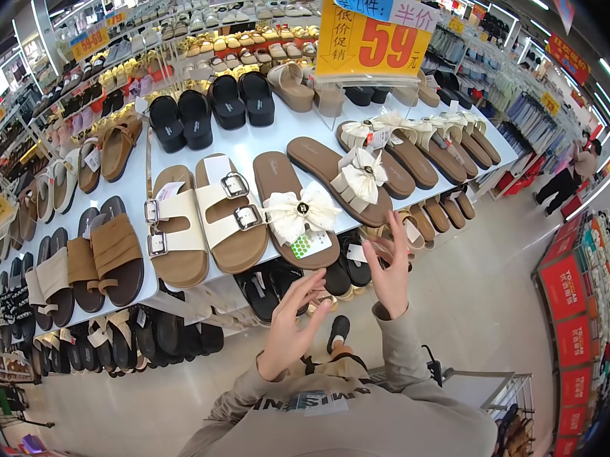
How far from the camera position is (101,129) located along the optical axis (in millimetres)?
430

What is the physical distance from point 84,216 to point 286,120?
0.533m

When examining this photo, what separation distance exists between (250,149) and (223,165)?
0.122 m

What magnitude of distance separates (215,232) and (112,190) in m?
0.314

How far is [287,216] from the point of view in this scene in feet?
1.104

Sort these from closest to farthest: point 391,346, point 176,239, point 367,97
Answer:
point 176,239
point 391,346
point 367,97

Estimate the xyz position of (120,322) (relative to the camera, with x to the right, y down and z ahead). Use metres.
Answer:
(-0.541, 0.279, 0.495)

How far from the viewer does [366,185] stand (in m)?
0.374

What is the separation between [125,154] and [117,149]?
0.214 ft

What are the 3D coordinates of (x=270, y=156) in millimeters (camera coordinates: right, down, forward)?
(-65, -139, 437)

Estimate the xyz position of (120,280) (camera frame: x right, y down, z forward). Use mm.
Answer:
(-321, 89, 311)

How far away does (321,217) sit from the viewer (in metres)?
0.343

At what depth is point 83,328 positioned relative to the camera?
456 mm

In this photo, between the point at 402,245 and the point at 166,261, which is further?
the point at 402,245

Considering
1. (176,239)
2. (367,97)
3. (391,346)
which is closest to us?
(176,239)

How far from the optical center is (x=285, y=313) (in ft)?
0.995

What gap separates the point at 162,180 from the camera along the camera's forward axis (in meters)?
0.383

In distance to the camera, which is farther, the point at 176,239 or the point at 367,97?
the point at 367,97

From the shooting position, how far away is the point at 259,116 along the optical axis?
49.2cm

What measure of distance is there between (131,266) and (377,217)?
0.440 m

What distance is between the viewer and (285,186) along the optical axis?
15.88 inches

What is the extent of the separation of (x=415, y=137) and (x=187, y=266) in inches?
22.08
